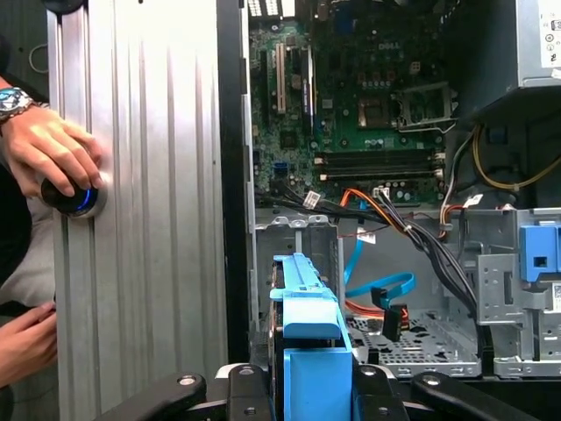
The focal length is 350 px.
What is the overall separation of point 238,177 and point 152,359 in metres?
0.332

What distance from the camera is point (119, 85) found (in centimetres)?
48.5

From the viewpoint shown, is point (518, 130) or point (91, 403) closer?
point (518, 130)

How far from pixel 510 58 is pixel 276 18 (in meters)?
0.278

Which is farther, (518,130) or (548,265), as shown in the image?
(518,130)

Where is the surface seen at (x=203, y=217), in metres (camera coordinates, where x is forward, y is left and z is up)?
(0.478, 0.102, -0.004)

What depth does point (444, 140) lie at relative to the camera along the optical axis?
0.442 m

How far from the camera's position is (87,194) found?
460mm

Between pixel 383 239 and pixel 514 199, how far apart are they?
0.156m

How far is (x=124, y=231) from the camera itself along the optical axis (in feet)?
1.591

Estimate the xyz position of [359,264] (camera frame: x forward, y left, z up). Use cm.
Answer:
(46.4, -10.9, -6.7)

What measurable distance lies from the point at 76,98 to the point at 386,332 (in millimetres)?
500

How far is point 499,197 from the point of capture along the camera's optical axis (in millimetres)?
417

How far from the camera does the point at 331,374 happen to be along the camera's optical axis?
0.108 metres

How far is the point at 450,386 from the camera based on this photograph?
0.343ft

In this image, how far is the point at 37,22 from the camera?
4.608 ft

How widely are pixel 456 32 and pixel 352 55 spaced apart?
0.121 m

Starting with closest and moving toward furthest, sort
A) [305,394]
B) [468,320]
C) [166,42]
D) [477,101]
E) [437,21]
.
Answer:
[305,394] → [477,101] → [468,320] → [437,21] → [166,42]

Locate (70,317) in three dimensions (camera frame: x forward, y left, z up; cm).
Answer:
(49.4, 29.8, -14.8)

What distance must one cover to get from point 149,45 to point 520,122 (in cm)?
49.7

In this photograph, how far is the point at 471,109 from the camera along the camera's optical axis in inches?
14.97

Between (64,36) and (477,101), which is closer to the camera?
(477,101)

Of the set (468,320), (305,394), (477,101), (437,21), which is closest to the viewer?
(305,394)
